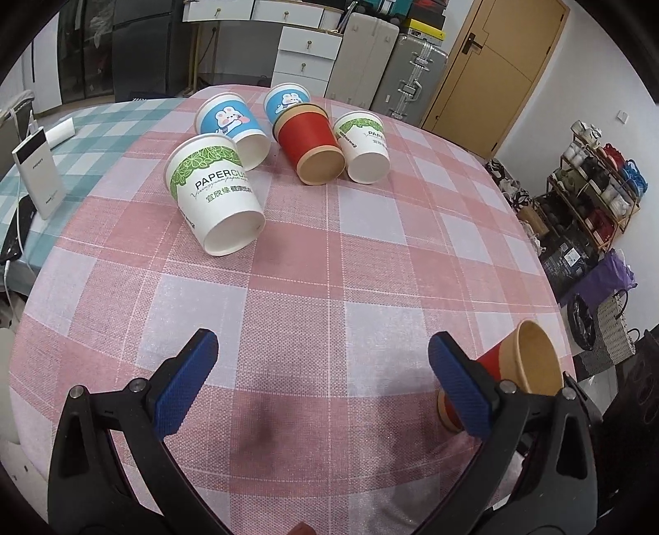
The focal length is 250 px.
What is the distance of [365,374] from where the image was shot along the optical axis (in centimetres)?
17.3

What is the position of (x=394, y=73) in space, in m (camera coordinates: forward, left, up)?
(1.223, -0.445, 1.168)

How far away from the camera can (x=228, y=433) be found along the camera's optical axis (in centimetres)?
12.6

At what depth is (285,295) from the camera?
0.643 ft

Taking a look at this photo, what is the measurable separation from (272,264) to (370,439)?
0.16m

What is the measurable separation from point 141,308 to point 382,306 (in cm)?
19.8

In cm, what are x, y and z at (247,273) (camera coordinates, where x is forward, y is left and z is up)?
(19.9, 6.2, -1.1)

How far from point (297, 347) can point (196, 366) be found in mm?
93

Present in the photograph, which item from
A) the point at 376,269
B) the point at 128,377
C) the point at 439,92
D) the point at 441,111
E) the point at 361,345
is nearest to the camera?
the point at 128,377

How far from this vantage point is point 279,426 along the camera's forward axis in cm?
13.8

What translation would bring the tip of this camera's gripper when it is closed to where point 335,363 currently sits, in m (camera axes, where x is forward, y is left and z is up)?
(0.043, -0.009, -0.040)

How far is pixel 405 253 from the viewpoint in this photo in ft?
0.85

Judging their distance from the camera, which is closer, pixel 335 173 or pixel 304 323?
pixel 304 323

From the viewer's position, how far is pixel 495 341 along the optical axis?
22.1 centimetres

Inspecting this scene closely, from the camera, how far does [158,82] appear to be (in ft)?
3.68

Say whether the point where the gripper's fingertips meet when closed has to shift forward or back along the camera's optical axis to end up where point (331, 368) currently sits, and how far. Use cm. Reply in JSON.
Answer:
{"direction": "forward", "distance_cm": 4.0}

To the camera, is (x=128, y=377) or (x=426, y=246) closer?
(x=128, y=377)

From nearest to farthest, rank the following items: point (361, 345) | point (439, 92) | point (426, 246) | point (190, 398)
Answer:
point (190, 398) → point (361, 345) → point (426, 246) → point (439, 92)

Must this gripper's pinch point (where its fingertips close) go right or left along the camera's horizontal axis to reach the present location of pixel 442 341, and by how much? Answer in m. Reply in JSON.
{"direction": "right", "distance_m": 0.053}

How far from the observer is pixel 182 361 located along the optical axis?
8.3cm

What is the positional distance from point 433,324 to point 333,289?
0.10 metres

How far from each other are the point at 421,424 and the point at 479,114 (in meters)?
2.72

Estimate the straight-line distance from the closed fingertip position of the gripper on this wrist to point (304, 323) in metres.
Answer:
0.06

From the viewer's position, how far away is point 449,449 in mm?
145

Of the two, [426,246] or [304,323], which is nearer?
[304,323]

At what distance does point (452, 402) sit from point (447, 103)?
8.330 feet

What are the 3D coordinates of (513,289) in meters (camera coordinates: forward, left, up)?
(0.282, -0.267, -0.041)
